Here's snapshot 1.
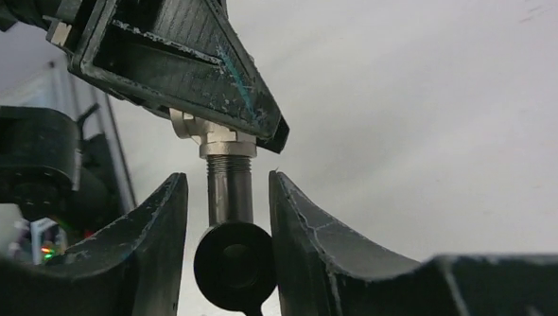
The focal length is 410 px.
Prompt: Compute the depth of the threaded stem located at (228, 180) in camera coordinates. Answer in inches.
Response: Close to 7 in.

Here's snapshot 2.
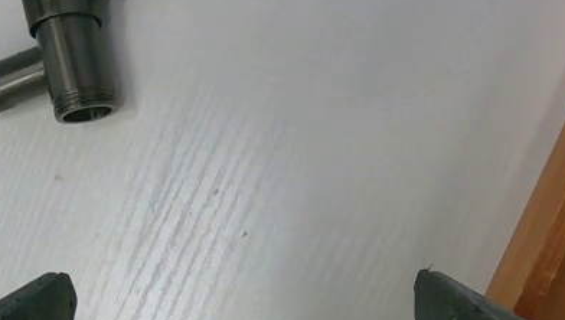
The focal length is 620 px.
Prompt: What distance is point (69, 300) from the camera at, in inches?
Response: About 6 in from the camera.

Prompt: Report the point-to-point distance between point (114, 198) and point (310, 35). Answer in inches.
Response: They're about 4 in apart.

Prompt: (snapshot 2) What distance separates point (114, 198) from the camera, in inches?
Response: Point (114, 198) sits about 10 in away.

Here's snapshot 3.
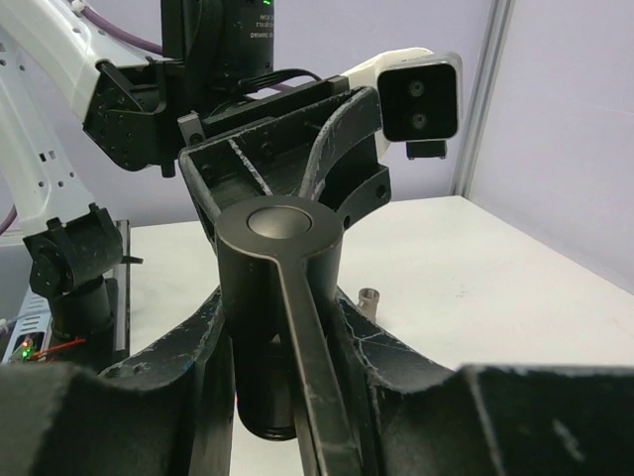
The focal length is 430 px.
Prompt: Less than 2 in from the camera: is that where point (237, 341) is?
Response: No.

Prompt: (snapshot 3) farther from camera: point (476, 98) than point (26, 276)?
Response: Yes.

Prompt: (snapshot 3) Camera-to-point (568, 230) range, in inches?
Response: The depth is 30 in.

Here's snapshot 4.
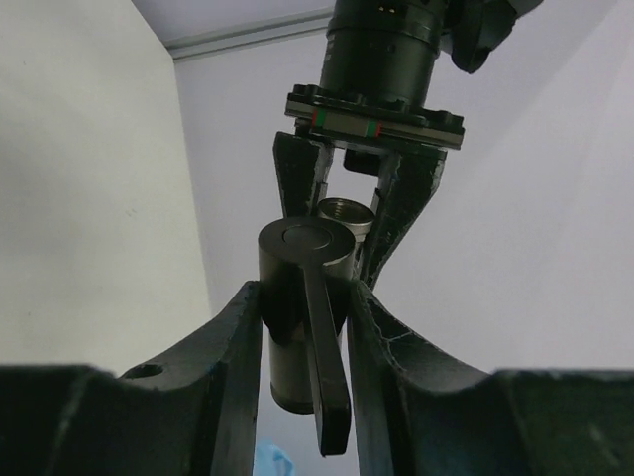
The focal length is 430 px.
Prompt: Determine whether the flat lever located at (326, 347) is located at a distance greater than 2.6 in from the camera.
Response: Yes.

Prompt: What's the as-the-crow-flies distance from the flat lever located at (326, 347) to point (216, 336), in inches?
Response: About 1 in.

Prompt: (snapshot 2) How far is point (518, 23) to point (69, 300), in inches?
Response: 7 in or so.

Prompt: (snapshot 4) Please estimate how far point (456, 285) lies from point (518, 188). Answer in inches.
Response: Close to 8 in.

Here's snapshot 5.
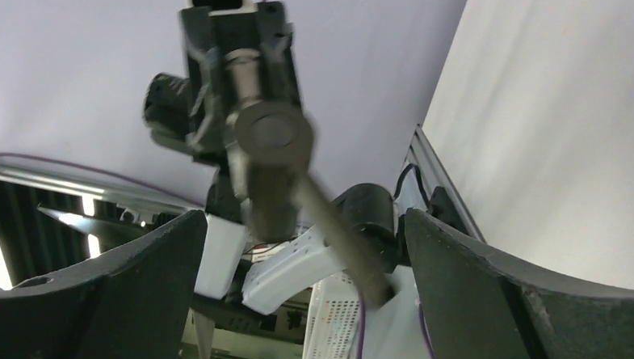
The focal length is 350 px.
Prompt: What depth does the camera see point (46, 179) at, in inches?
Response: I'd estimate 30 in.

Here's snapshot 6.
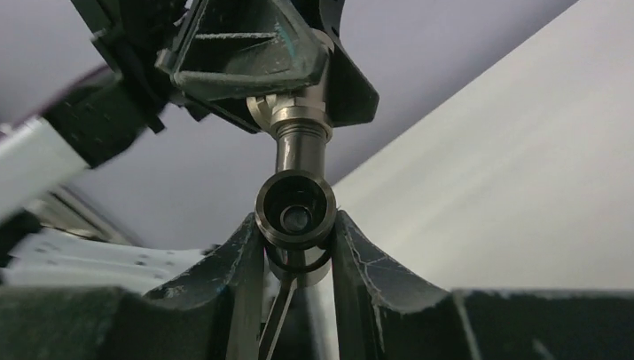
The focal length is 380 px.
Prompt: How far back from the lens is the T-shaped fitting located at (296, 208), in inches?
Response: The T-shaped fitting located at (296, 208) sits about 5 in away.

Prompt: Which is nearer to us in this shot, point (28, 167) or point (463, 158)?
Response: Point (28, 167) is closer.

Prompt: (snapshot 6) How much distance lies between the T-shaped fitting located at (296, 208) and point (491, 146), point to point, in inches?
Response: Estimated: 17 in.

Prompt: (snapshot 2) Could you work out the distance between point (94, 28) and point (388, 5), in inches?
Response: Looks like 5 in.

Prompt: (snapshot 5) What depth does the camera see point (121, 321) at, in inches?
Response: Somewhere near 3 in.

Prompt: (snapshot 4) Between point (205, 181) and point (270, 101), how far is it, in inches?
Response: About 7 in, straight-line.

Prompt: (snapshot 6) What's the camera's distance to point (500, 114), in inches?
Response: It's 21 in away.

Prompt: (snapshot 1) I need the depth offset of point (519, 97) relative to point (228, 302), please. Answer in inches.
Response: That's about 9 in.

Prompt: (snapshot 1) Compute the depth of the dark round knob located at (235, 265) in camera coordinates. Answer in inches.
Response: It's about 6 in away.

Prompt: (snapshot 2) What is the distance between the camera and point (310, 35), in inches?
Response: 10 in or so.

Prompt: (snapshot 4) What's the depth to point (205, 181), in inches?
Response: Around 30 in.

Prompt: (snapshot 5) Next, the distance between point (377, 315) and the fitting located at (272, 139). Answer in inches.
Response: approx 25 in

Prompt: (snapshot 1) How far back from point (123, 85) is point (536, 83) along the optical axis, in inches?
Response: Point (536, 83) is 9 in farther back.

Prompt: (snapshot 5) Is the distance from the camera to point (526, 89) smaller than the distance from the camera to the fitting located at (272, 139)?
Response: No.

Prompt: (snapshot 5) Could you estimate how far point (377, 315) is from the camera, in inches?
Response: Maybe 27 in.

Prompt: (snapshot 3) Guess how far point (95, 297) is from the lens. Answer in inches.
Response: Around 18 in.

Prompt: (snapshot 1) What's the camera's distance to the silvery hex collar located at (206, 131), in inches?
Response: Maybe 7 in.

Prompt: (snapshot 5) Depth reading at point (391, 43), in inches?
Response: It's about 24 in away.

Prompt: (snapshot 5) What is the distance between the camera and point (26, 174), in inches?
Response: Somewhere near 30 in.

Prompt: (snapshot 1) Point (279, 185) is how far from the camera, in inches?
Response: Depth: 5 in.

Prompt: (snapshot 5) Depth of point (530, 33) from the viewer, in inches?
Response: It's roughly 14 in from the lens.

